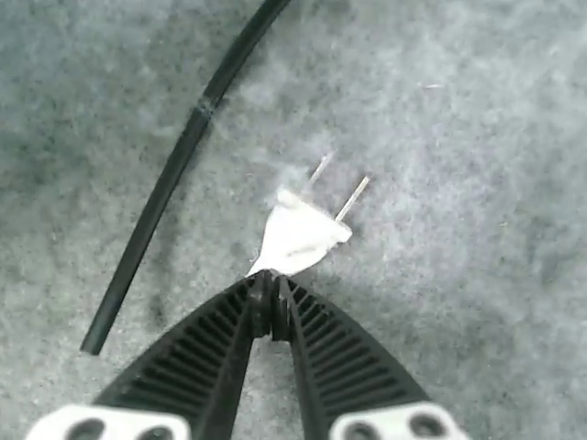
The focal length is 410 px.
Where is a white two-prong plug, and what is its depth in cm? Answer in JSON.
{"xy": [301, 229], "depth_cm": 12.7}
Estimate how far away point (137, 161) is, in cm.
12.3
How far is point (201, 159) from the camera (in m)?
0.124
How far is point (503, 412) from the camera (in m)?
0.132
